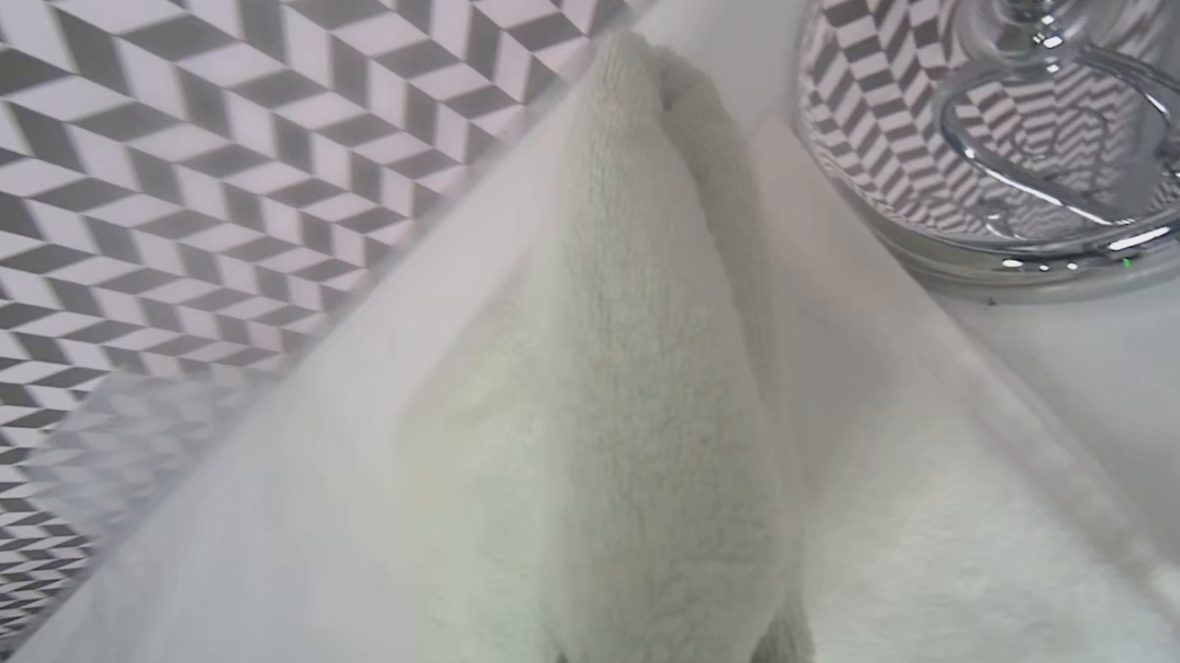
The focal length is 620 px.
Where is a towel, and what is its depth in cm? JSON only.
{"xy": [935, 533], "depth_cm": 17.2}
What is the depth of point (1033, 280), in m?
0.17
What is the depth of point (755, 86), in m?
0.24
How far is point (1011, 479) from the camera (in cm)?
16.6
